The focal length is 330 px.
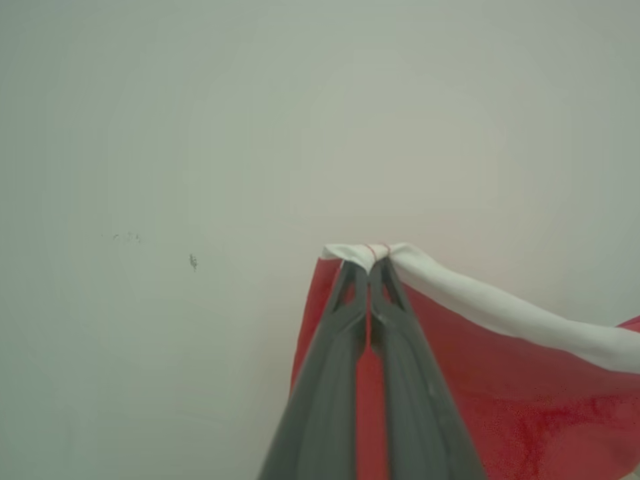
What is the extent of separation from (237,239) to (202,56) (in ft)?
0.343

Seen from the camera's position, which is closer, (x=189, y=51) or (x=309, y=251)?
(x=189, y=51)

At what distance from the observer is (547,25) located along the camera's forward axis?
0.809 feet

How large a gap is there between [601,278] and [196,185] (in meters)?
0.540

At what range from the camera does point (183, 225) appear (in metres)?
0.201

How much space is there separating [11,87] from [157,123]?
0.066 m

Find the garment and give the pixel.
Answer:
[527,399]

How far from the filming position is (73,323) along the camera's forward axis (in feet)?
0.640

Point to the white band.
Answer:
[527,319]

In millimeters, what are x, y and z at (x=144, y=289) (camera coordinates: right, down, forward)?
(-105, 30, 202)

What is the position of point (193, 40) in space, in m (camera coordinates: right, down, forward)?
(-0.068, -0.108, 0.184)

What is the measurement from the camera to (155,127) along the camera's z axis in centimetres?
18.7

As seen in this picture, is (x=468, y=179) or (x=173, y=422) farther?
(x=468, y=179)

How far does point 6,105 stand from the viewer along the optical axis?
16.7cm

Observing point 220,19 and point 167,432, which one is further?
point 167,432

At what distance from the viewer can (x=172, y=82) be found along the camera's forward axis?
0.185m

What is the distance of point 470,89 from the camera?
0.773 ft

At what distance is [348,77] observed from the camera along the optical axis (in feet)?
0.688

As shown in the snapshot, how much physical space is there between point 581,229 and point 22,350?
576 mm
